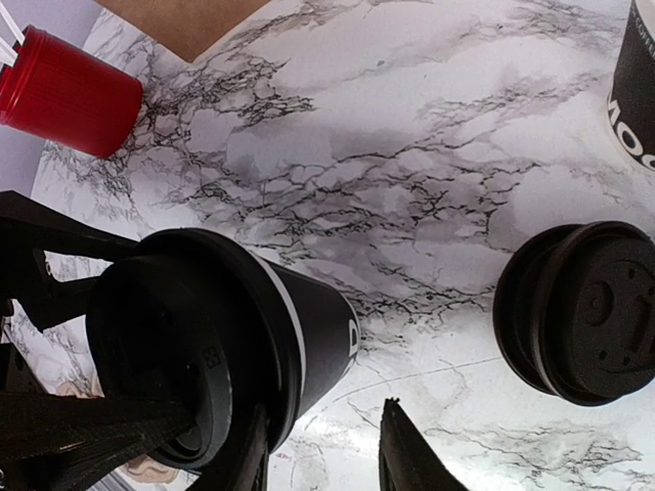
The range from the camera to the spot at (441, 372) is 17.5 centimetres.
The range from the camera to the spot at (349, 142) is 22.0 centimetres.
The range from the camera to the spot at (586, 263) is 11.8 centimetres.
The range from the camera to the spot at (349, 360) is 17.2 centimetres.
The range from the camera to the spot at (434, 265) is 18.7 centimetres.
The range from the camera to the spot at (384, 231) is 20.2 centimetres.
